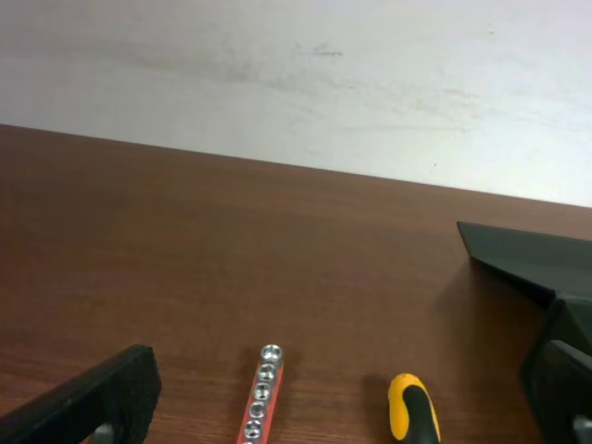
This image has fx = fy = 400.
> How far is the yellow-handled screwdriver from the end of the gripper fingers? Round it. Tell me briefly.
The gap between the jaw tips and the yellow-handled screwdriver is about 7 inches.
